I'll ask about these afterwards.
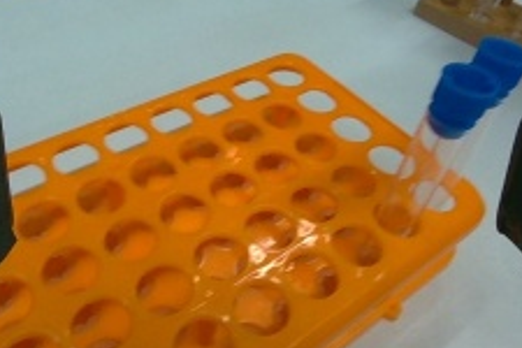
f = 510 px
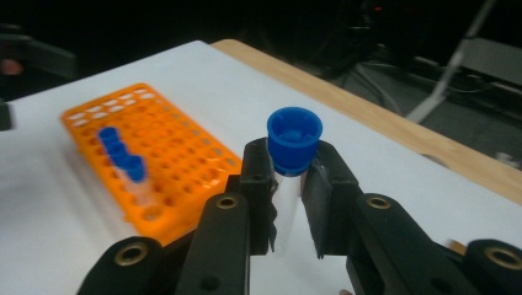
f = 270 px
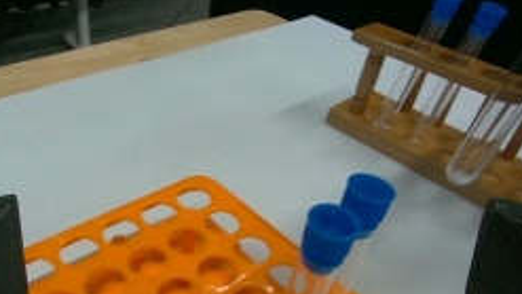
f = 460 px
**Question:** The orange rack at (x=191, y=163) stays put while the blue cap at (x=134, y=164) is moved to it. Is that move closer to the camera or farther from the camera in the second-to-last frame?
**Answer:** farther

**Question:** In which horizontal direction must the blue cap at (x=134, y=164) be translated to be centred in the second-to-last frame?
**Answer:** right

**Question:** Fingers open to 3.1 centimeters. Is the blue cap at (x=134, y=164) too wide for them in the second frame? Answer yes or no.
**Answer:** no

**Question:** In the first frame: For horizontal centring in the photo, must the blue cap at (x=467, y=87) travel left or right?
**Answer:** left

